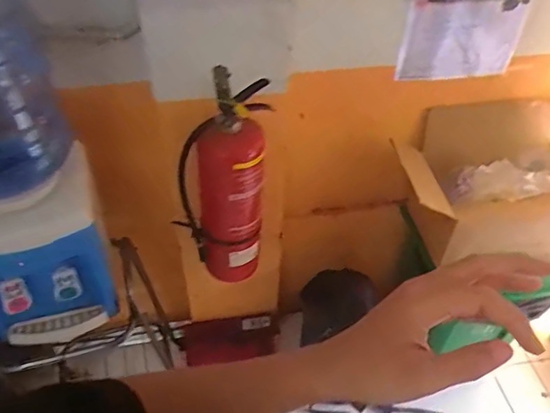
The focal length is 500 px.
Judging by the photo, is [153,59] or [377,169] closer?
[153,59]

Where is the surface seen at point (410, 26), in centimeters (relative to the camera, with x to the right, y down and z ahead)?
(29.4, -38.9, 107.8)

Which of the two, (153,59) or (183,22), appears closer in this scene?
(183,22)

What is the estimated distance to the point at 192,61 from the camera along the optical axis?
1.276 metres

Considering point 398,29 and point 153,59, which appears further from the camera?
point 153,59

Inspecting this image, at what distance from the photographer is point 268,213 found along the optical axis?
1471 mm

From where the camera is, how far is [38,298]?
106.9cm

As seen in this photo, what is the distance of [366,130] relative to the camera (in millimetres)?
1344

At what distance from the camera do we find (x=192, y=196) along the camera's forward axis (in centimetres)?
119.8

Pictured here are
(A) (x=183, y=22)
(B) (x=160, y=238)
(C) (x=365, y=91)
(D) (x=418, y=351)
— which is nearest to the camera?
(D) (x=418, y=351)

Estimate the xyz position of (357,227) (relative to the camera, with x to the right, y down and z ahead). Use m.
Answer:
(0.251, 0.063, 1.512)

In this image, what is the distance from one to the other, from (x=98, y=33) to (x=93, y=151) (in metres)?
0.271

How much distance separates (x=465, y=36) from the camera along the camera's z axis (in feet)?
4.192

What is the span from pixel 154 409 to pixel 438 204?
36.37 inches

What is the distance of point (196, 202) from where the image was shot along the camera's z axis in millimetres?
1190

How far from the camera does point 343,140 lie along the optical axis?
1.375m

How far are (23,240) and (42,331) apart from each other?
310mm

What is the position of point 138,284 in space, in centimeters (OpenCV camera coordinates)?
(-43.2, 24.7, 157.6)

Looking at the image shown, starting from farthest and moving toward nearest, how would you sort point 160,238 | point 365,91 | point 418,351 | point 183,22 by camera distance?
point 160,238 → point 365,91 → point 183,22 → point 418,351

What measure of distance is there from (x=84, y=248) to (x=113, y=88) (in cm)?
33.8

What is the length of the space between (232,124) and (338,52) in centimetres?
36.3

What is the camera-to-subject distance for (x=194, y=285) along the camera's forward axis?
5.142ft

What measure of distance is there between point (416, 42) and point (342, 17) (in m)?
0.182
